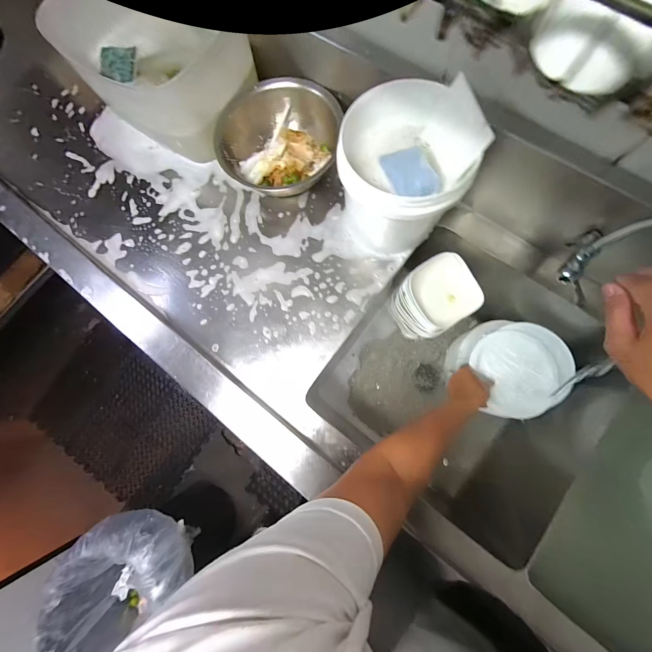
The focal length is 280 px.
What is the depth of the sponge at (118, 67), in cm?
59.9
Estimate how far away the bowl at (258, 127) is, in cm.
60.5
